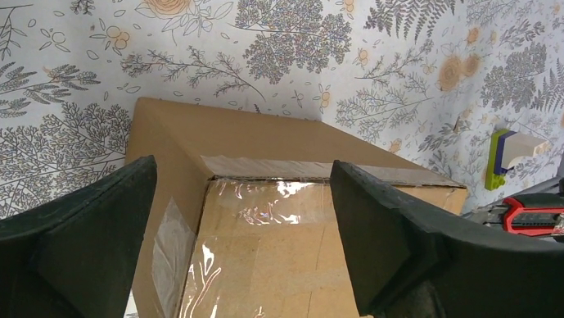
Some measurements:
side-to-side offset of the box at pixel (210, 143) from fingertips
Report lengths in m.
Left: 0.018 m.
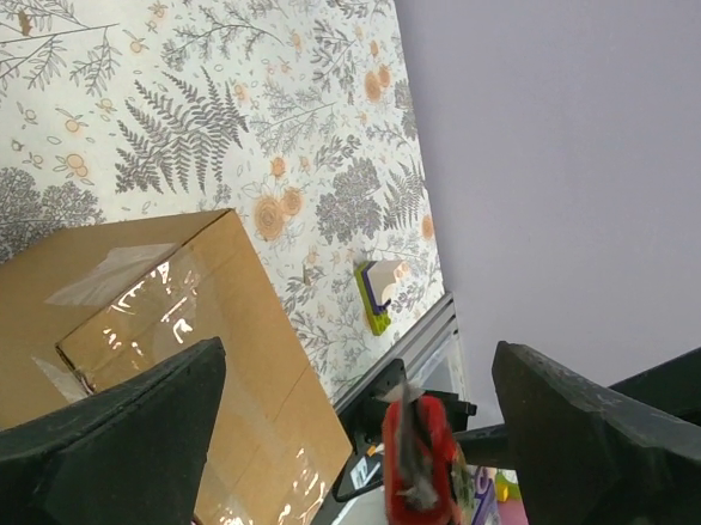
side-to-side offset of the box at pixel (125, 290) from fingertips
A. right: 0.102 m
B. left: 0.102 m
B.
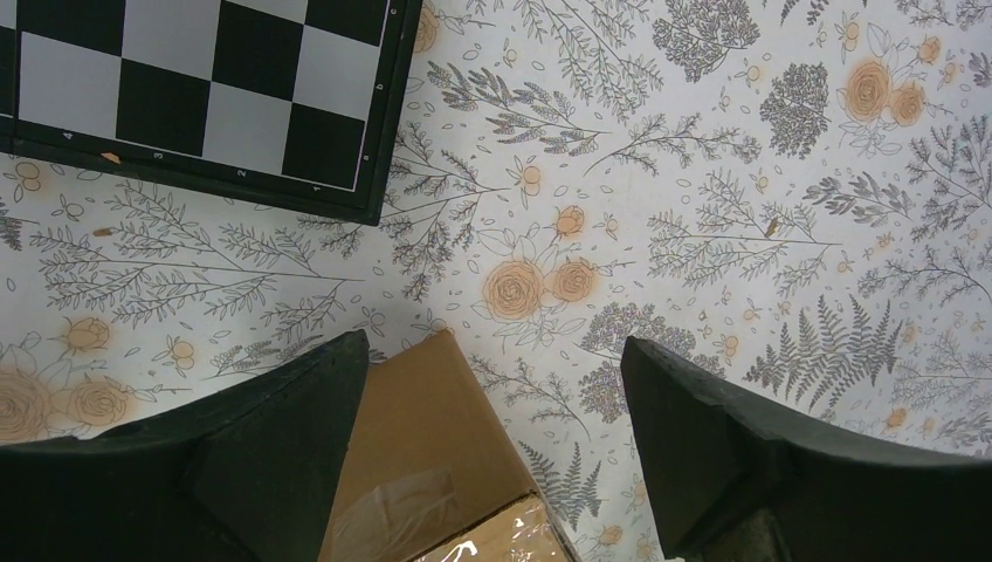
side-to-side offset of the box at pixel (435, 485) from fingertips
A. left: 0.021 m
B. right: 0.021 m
A.
